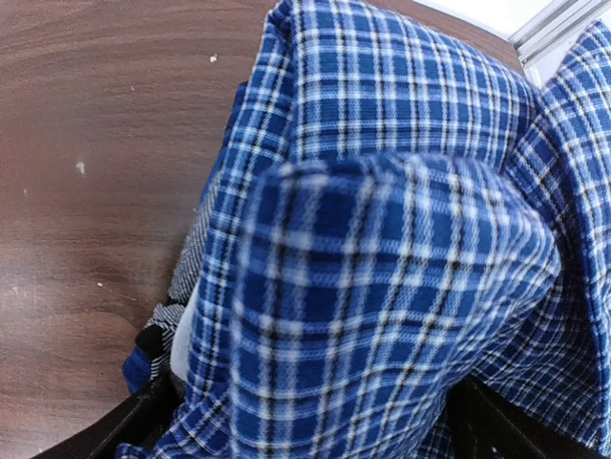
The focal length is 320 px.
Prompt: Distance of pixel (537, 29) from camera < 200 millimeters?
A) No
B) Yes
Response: A

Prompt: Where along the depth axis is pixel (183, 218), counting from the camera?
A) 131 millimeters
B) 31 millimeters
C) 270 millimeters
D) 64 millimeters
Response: A

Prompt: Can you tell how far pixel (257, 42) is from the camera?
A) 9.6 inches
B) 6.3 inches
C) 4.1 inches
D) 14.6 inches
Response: B

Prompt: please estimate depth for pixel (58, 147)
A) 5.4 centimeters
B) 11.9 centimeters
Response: B

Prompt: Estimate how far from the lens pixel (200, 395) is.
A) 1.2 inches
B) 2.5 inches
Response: B

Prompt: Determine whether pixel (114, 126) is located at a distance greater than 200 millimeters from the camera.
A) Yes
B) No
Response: B

